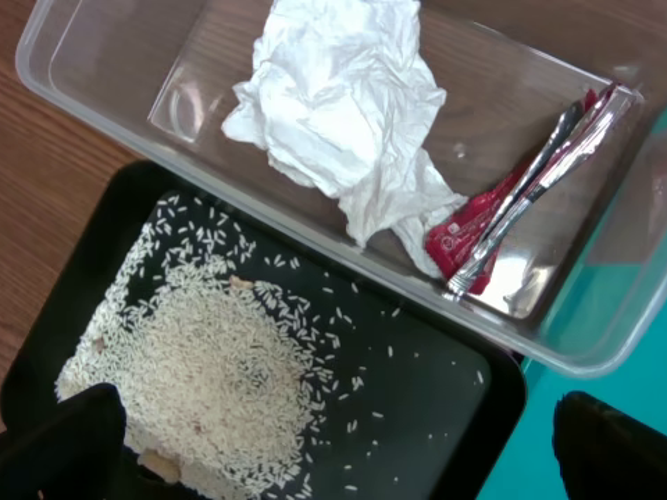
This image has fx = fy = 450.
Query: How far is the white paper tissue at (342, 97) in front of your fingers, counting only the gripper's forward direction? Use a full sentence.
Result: Counting only the direction the gripper points, the white paper tissue at (342, 97) is ahead of the jaw tips by 20.9 cm.
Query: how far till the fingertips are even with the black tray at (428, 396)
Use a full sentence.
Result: Only counting the approach direction, the black tray at (428, 396) is forward of the fingertip plane by 14.0 cm.
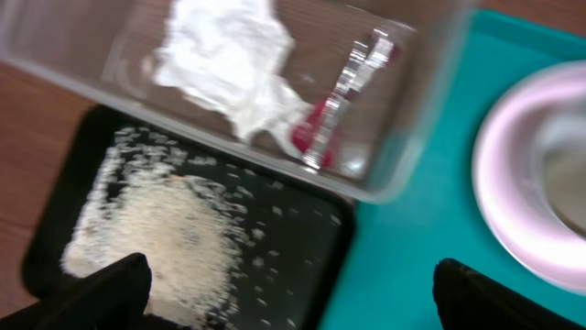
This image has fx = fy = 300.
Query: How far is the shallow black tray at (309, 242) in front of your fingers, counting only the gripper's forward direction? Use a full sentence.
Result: Counting only the direction the gripper points, the shallow black tray at (309, 242) is ahead of the jaw tips by 15.2 cm.
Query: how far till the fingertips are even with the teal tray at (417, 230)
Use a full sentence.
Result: Only counting the approach direction, the teal tray at (417, 230) is forward of the fingertip plane by 14.9 cm.
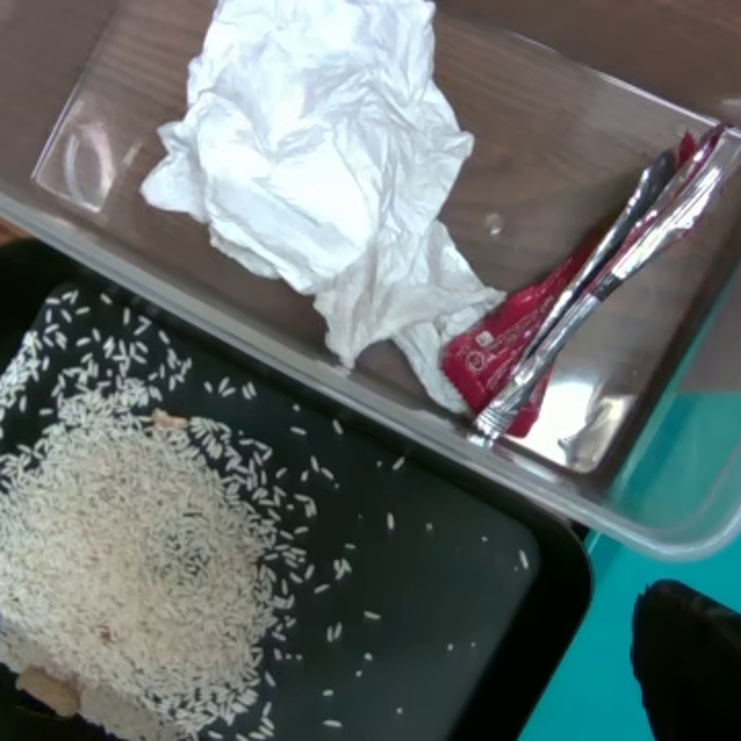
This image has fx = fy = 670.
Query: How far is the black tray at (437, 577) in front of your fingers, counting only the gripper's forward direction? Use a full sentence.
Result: Counting only the direction the gripper points, the black tray at (437, 577) is ahead of the jaw tips by 14.3 cm.
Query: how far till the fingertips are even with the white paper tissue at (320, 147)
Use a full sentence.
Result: Only counting the approach direction, the white paper tissue at (320, 147) is forward of the fingertip plane by 20.9 cm.
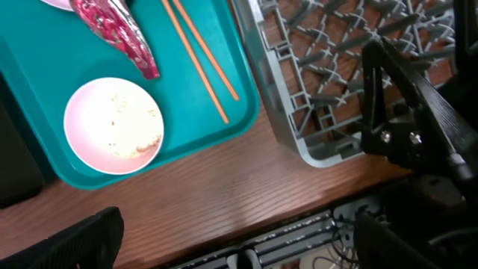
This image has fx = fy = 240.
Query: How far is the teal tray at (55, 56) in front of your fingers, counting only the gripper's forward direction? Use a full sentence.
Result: Counting only the direction the gripper points, the teal tray at (55, 56) is ahead of the jaw tips by 26.4 cm.
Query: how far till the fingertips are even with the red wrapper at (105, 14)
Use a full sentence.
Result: Only counting the approach direction, the red wrapper at (105, 14) is forward of the fingertip plane by 24.2 cm.
